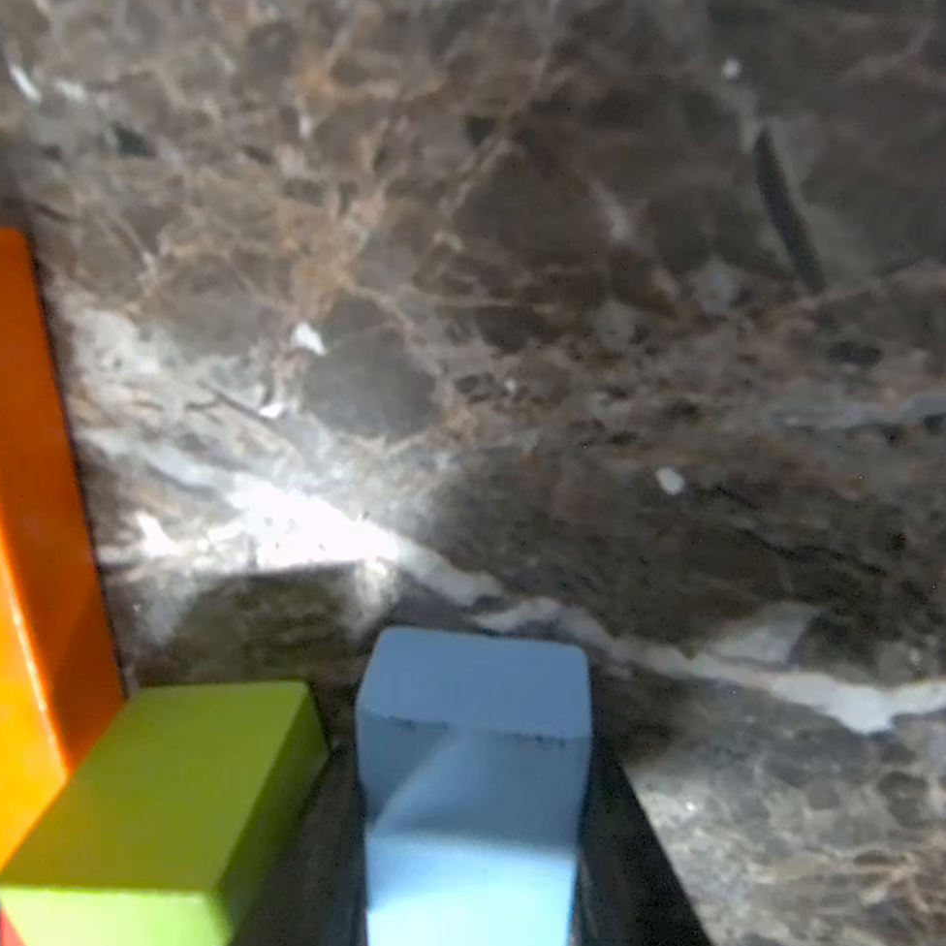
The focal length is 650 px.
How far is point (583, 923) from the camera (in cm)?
8.2
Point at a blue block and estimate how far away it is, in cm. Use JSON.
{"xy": [469, 708], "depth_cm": 7.9}
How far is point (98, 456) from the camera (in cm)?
8.8
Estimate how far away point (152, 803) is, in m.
0.083
